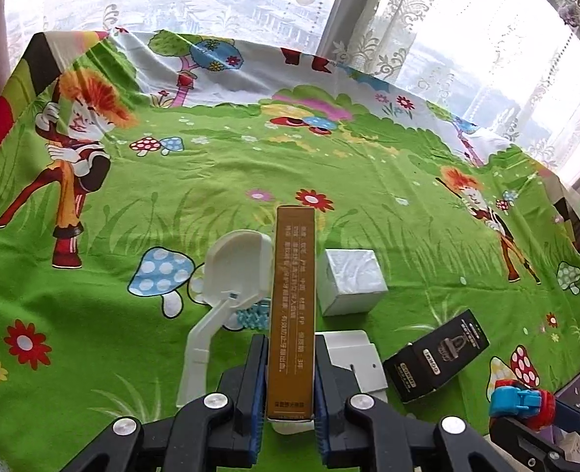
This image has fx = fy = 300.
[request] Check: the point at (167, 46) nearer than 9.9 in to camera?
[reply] Nope
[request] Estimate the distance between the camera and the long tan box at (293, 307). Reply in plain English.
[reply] From the viewpoint of this photo, the long tan box at (293, 307) is 3.8 in away.
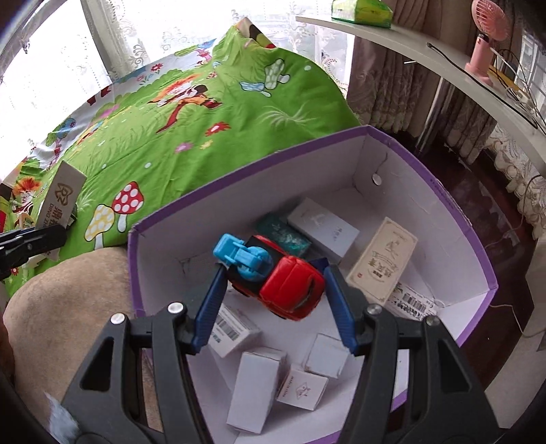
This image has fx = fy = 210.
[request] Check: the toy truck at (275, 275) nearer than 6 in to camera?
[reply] Yep
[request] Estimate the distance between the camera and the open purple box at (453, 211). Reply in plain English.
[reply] From the viewpoint of this photo, the open purple box at (453, 211) is 6.2 in away.
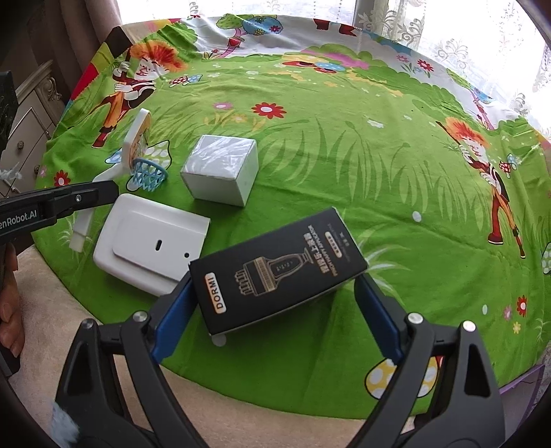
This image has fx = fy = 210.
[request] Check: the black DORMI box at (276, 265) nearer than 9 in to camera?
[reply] Yep
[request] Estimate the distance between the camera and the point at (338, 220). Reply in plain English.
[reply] From the viewpoint of this photo, the point at (338, 220) is 4.2 in away.
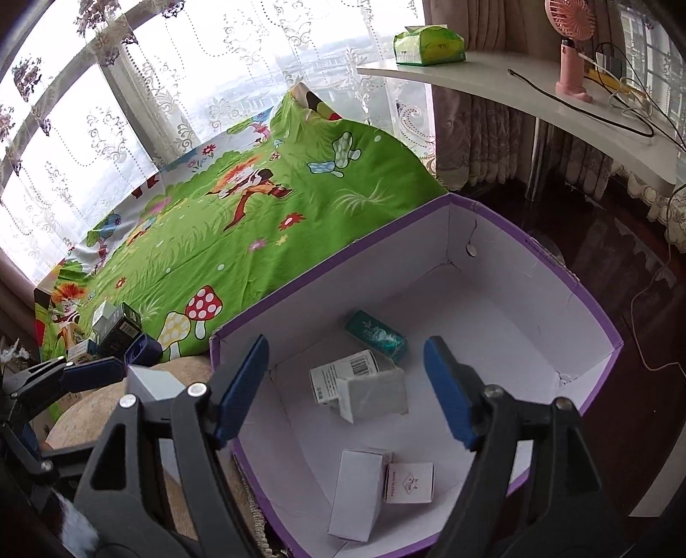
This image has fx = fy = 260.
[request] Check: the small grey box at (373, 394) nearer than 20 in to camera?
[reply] Yep
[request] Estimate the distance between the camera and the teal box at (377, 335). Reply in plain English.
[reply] From the viewpoint of this photo, the teal box at (377, 335) is 11.1 in away.
